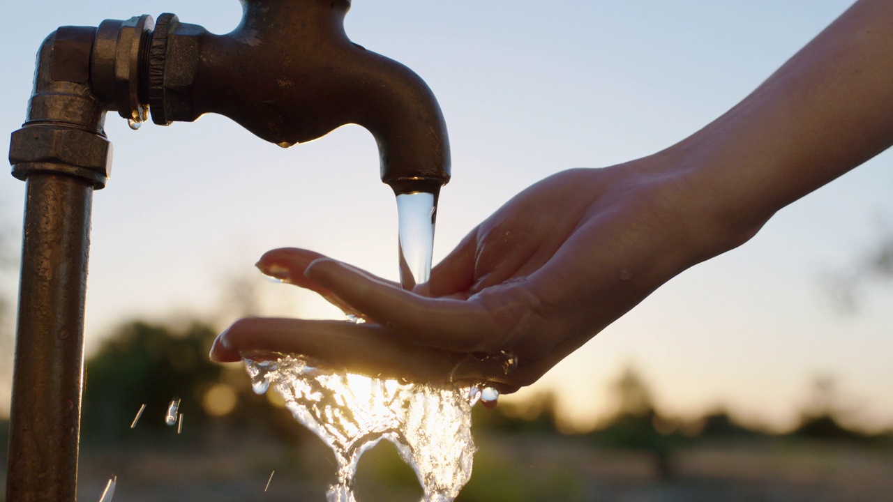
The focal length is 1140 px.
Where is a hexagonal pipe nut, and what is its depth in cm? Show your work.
Position in the image: (61, 148)
Edge pixels: (10, 141), (111, 153)
Span in the image = √((111 - 10)² + (153 - 141)²) = 102 px
Real span ≈ 3.8 cm
Distance = focal length × real span / span in the image = 1140 × 3.8 / 102 = 42.5 cm
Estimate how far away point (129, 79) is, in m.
0.43
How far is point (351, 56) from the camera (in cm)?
45.2
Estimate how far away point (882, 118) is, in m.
0.49
